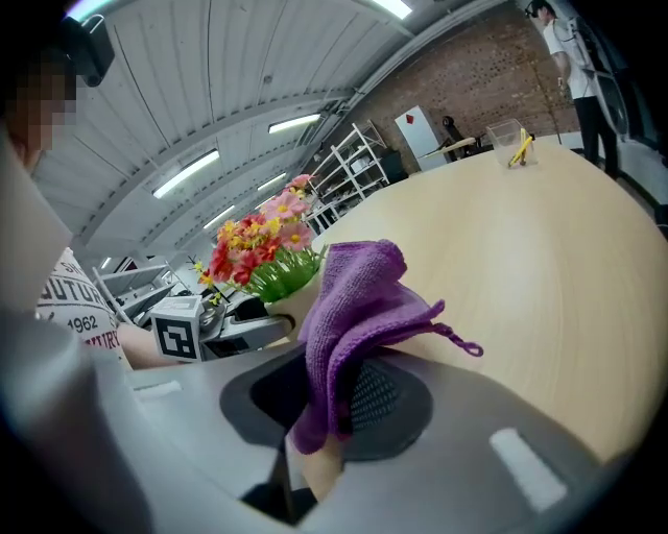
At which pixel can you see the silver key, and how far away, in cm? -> No silver key visible
Locate the cloth and estimate the distance from the camera (cm). -> (361, 301), 9 cm
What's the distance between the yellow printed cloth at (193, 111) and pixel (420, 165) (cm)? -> No yellow printed cloth in this image
